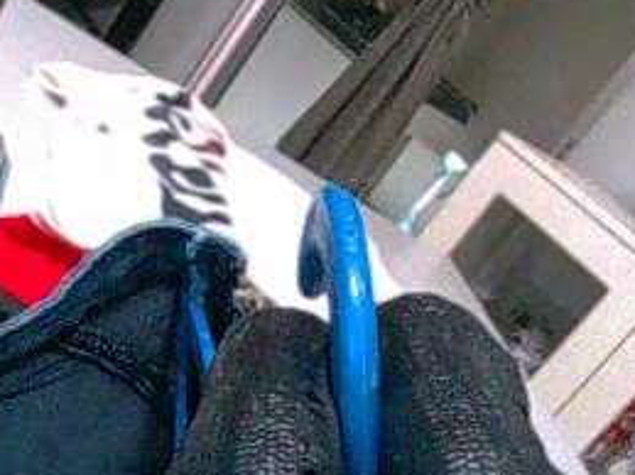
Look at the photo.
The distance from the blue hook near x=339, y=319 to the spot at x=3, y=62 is 93 centimetres.
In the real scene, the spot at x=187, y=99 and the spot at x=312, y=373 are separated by 106 centimetres, point to point.
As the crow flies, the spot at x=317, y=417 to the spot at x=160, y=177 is 87 centimetres.
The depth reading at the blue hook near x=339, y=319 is 8 centimetres.
